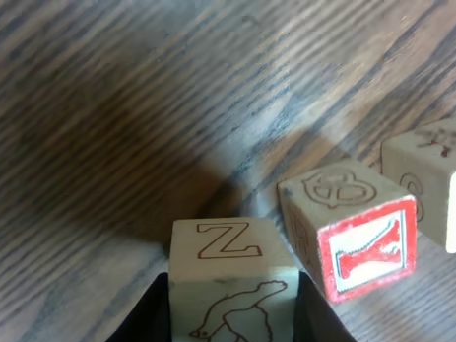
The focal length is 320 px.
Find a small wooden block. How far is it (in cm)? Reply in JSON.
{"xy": [348, 208], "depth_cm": 8.7}
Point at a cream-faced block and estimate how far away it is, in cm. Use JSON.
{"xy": [233, 270], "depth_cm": 7.4}
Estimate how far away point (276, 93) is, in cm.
9.8
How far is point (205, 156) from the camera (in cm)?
10.1
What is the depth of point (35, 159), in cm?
9.1
